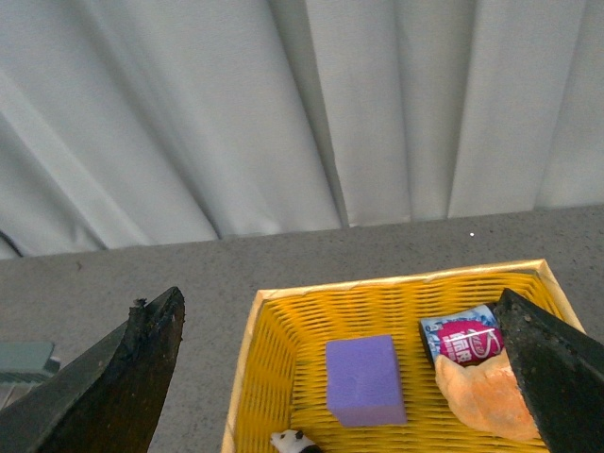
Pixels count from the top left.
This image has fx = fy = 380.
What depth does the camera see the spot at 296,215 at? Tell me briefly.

49.9cm from the camera.

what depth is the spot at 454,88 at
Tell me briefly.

Around 35.0cm.

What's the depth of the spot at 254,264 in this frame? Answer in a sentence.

It's roughly 50.8cm from the lens.

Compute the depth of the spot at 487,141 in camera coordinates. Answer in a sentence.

It's about 36.8cm away.

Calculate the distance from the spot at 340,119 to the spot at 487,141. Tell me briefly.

Straight line: 14.9cm.

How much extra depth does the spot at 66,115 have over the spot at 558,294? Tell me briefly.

By about 9.9cm.

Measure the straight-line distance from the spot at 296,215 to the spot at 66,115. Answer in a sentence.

That's roughly 28.7cm.

